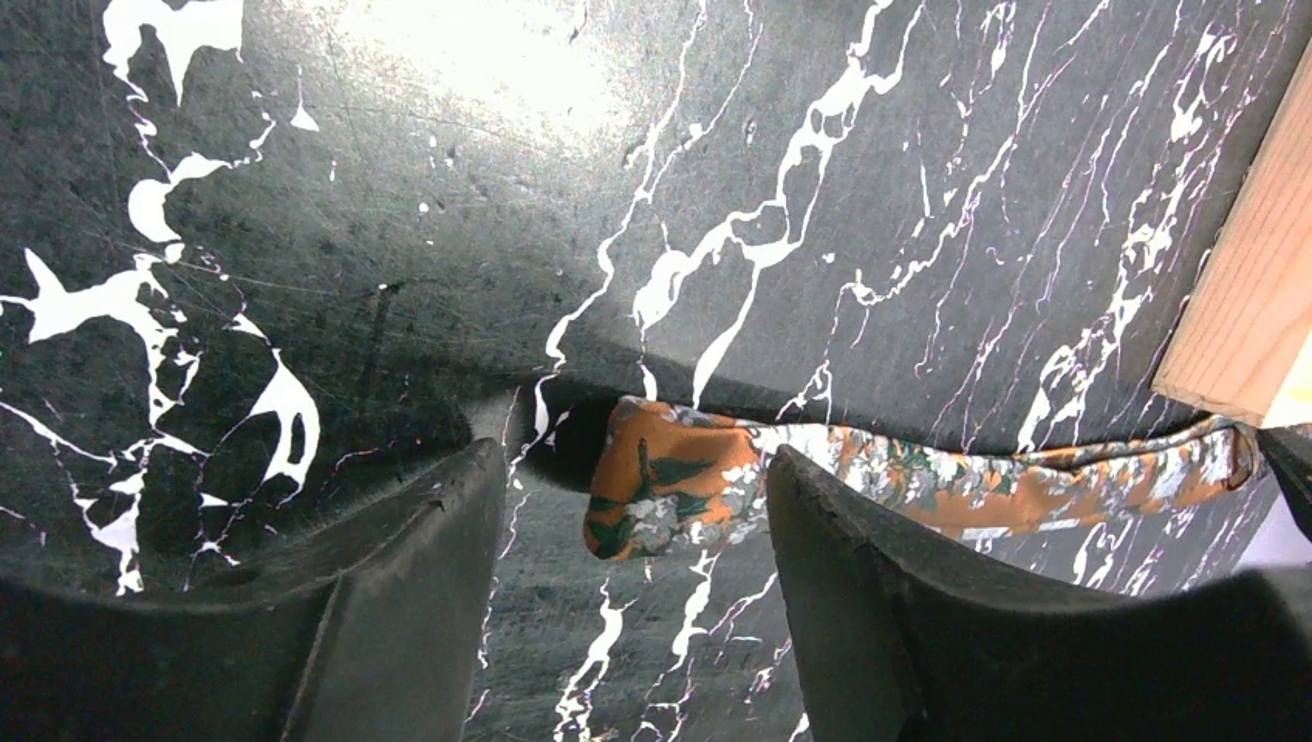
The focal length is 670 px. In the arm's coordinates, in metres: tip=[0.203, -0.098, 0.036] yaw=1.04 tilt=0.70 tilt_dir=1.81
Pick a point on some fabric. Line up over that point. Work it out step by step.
Fabric: at (686, 456)
Going straight down, the gripper lands at: (615, 441)
Error right in the picture ≈ 0.014 m
Error up in the picture ≈ -0.004 m
Picture right, in the arm's axes = (cos(yaw), sin(yaw)) = (cos(1.04), sin(1.04)) = (0.506, 0.862)
Picture up, in the arm's axes = (-sin(yaw), cos(yaw)) = (-0.862, 0.506)
Move = error right × picture right + error up × picture up = 0.014 × (0.506, 0.862) + (-0.004) × (-0.862, 0.506) = (0.011, 0.010) m
Target = tip + move = (0.203, -0.098) + (0.011, 0.010) = (0.214, -0.088) m
Distance to move = √(0.011² + 0.010²) = 0.015 m
Already lined up (within 0.02 m)? 0.015 < 0.02, so yes
